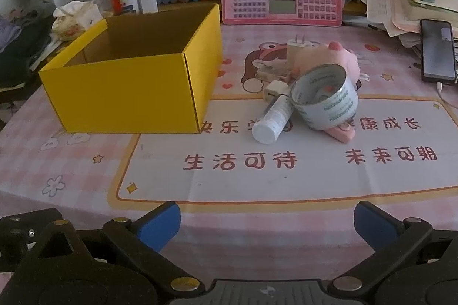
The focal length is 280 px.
From the camera's view, is the claim 'the pink plush pig is not left of the black phone' mistaken? yes
Numbering the items starting from the image's left edge, which gets number 1, the pink plush pig or the black phone? the pink plush pig
Claim one: the black phone is longer than the white tube. Claim two: the black phone is shorter than the white tube. Which one can be accepted, claim one or claim two? claim one
At the same range, which of the white tube or the black phone would return more points to a depth camera? the black phone
